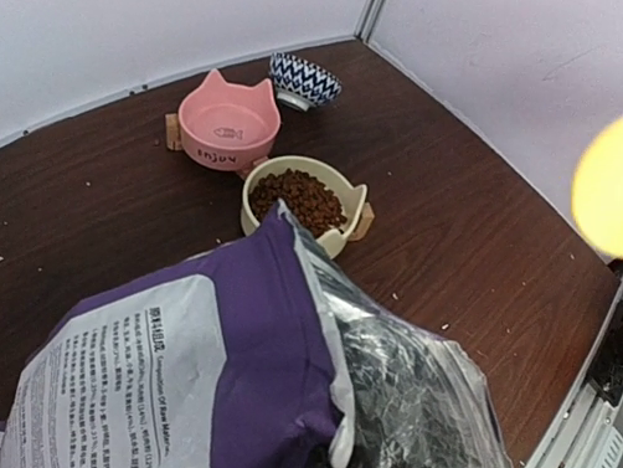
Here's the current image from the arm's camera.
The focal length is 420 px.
Input: Give me the range from the camera to the surface at x=37, y=201. In mm, please.
Output: roughly 418 mm
Input: Ranking the surface at x=334, y=124 and the surface at x=441, y=27 by distance from the camera, which comes out farther?
Output: the surface at x=441, y=27
Input: For the surface at x=207, y=27 and the surface at x=6, y=75, which is farther from the camera?
Output: the surface at x=207, y=27
Input: distance from camera to the surface at x=86, y=198, in mm?
Output: roughly 438 mm
Input: Let me know the depth of the surface at x=330, y=45. In mm, please.
Output: roughly 769 mm
Input: Report the point-to-point distance between the surface at x=6, y=75 and the surface at x=330, y=45. In mm, please.
Output: roughly 580 mm
